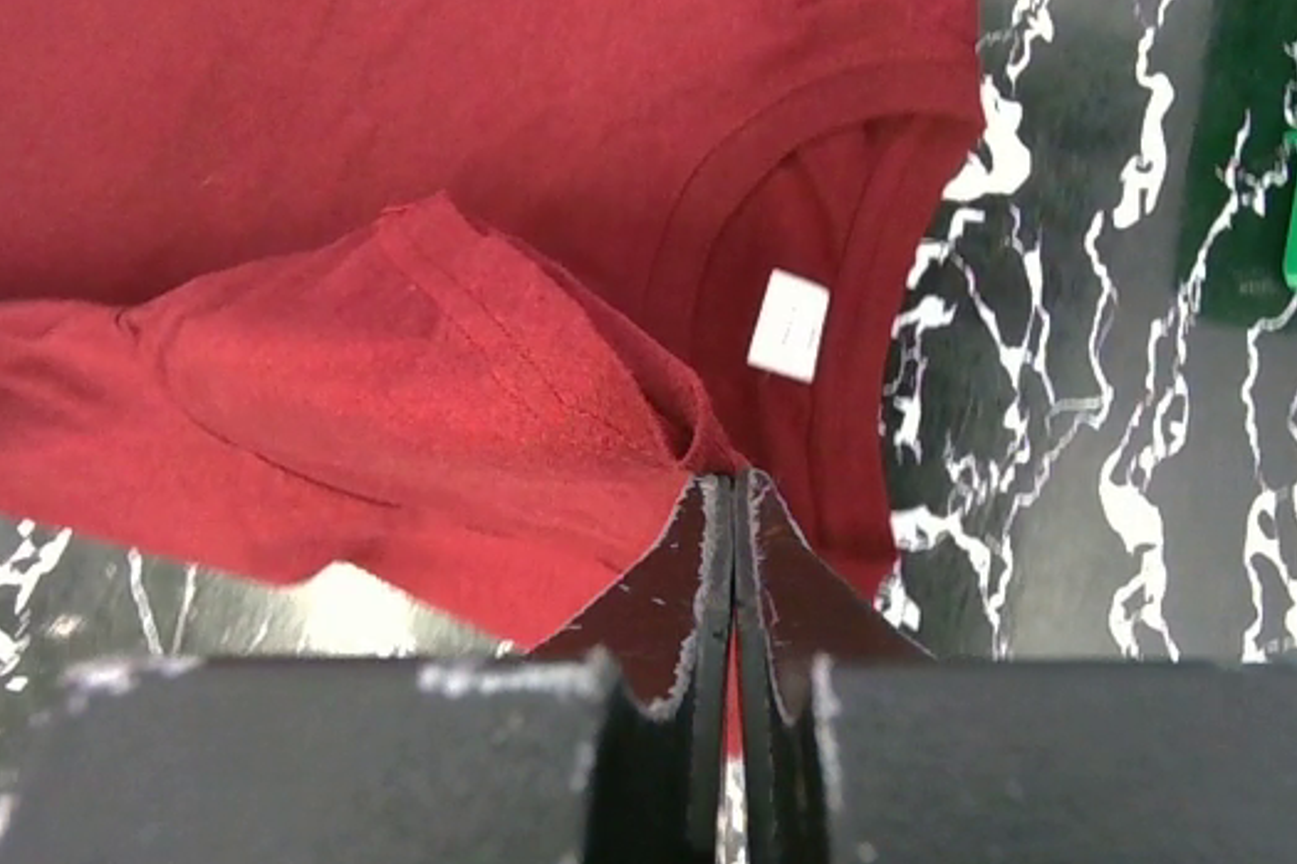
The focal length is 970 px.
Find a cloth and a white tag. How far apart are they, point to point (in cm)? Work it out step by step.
Cloth: at (647, 11), depth ~ 34.2 cm
White tag: at (785, 345), depth ~ 34.4 cm
Offset in the image plane ~ 12.8 cm
Depth offset = 34.4 - 34.2 = 0.2 cm
Total distance = sqrt(offset in the image plane**2 + depth offset**2) = sqrt(12.8**2 + 0.2**2) = 12.8 cm
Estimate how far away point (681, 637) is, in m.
0.088
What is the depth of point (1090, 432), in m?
0.348
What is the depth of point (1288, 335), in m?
0.342
